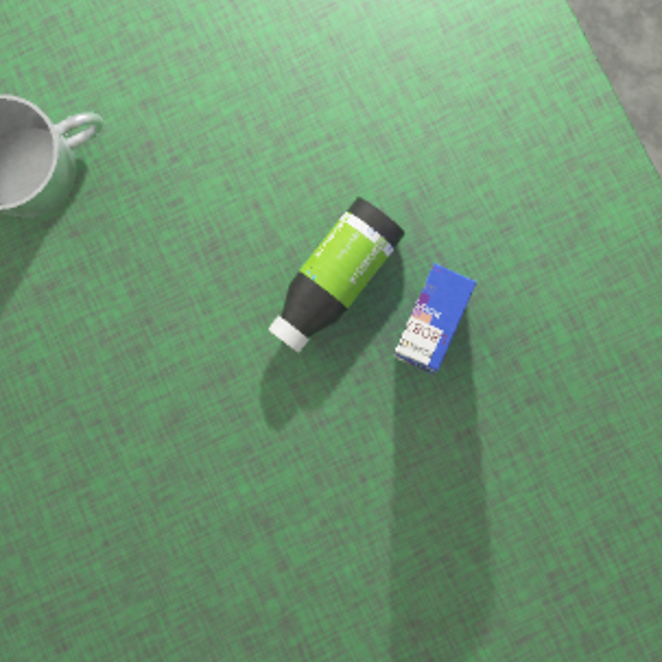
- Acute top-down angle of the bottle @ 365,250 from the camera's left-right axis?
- roughly 52 deg
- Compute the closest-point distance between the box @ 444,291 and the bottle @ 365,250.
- roughly 0.035 meters
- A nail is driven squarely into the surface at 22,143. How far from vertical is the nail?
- roughly 1 deg
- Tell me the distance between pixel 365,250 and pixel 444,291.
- roughly 0.095 meters
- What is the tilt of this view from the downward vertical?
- roughly 4 deg
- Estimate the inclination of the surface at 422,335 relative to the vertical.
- roughly 90 deg
